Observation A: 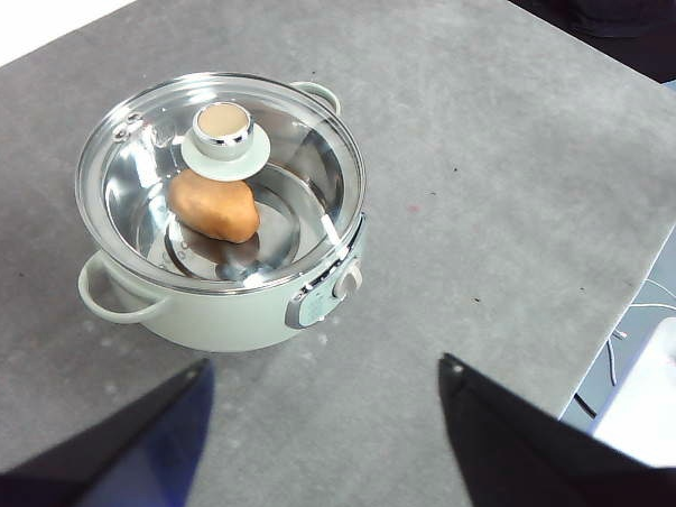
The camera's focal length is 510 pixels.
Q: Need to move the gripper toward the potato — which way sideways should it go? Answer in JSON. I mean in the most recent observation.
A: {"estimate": "left"}
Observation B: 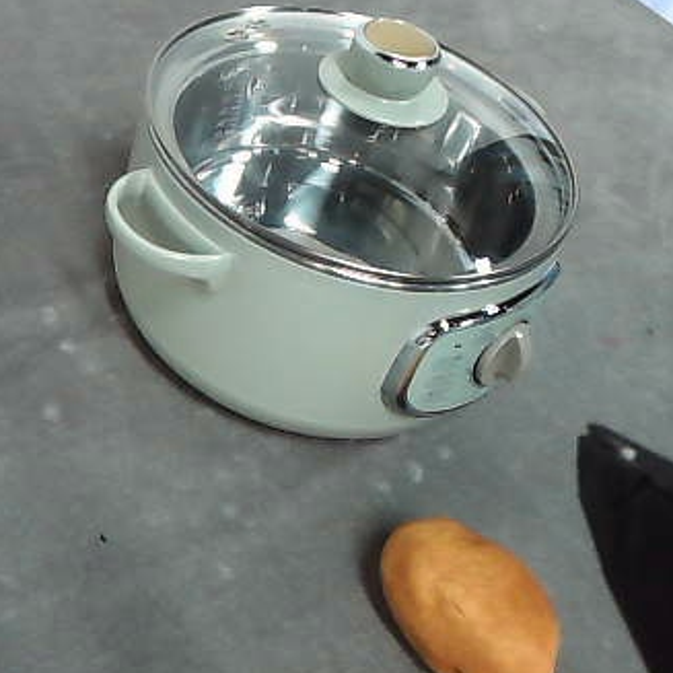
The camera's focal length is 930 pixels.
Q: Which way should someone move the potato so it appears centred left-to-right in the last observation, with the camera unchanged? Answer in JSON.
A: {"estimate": "left"}
